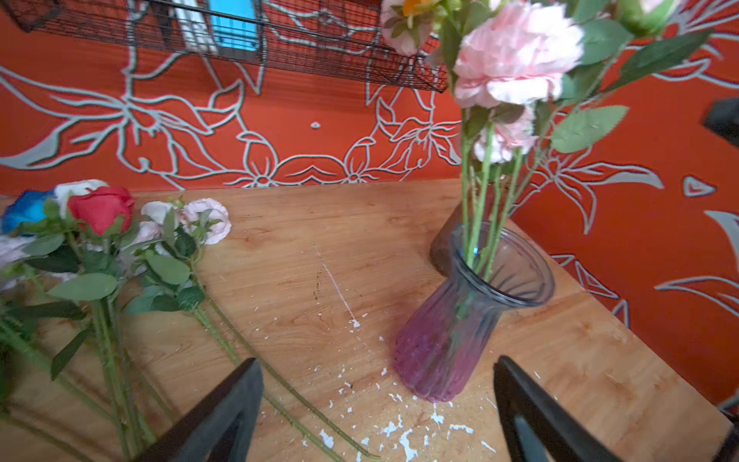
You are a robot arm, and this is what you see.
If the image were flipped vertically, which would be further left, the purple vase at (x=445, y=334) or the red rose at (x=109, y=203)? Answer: the red rose
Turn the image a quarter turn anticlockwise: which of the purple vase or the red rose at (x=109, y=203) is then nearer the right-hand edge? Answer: the purple vase
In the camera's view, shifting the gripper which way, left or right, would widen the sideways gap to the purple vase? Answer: left
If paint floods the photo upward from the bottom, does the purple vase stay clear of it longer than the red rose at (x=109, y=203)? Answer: no
